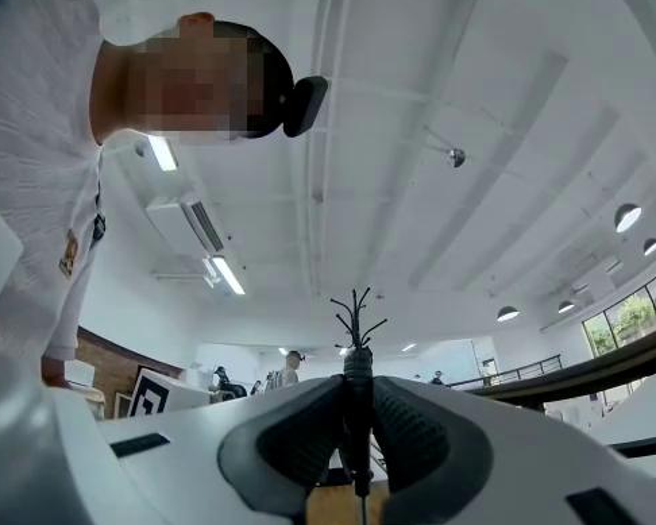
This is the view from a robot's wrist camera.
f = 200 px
distance from camera to pixel (242, 277)? Round it. Use a full sentence.
The range from the camera to pixel (242, 277) is 4.6 meters.
I need to know which of pixel (243, 381) and pixel (358, 112) is farther from the camera. Use a full sentence.
Given pixel (243, 381) and pixel (358, 112), the farther one from the lens is pixel (243, 381).
Answer this for the image: pixel (536, 265) closer to the camera than pixel (533, 286)? True or false?
true
What distance is there between pixel (504, 116) and pixel (242, 277)? Round it. Use a full sentence.
The real-world distance between pixel (504, 116) and pixel (242, 277) is approximately 5.7 meters.
depth of pixel (504, 116)
Round it. Use a full sentence.
The estimated depth of pixel (504, 116) from the camera is 2.0 meters.
dist pixel (536, 265) to pixel (470, 135)? Round it. Use a full sentence.
The Euclidean distance from pixel (536, 265) to pixel (470, 135) measures 4.8 meters.
